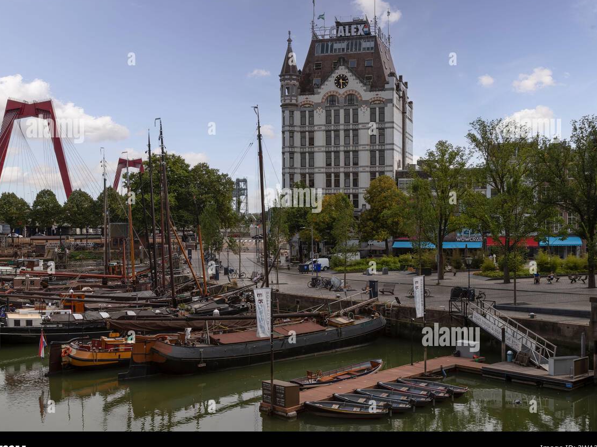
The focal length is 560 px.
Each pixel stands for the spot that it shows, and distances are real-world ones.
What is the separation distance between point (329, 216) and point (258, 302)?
170 ft

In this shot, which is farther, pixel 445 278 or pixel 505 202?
pixel 445 278

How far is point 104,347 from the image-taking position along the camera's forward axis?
2892 centimetres

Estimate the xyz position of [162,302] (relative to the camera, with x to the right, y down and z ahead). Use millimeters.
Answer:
(-10852, 6344, 44893)

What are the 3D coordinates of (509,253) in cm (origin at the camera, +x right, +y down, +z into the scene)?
(1566, 224, 4194)

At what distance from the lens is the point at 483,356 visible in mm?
30539

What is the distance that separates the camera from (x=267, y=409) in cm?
2197

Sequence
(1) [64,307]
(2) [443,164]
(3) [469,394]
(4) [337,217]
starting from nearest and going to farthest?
(3) [469,394] → (1) [64,307] → (2) [443,164] → (4) [337,217]

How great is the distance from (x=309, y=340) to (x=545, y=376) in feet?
41.9

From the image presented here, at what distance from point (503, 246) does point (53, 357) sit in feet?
110

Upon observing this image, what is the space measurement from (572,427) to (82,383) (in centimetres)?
2145

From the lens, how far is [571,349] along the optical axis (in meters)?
28.8

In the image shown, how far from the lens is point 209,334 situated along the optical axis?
102 ft

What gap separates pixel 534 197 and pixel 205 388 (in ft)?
103

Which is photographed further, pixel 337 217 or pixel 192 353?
pixel 337 217

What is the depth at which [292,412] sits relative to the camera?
2130cm

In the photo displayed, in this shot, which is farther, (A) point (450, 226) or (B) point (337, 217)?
(B) point (337, 217)

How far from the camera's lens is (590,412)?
22037 mm

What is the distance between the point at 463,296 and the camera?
34258mm

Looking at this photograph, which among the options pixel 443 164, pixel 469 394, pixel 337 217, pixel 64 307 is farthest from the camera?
pixel 337 217

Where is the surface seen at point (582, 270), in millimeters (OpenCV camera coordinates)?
(25558, 4221, 51072)

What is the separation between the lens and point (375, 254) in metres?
78.7
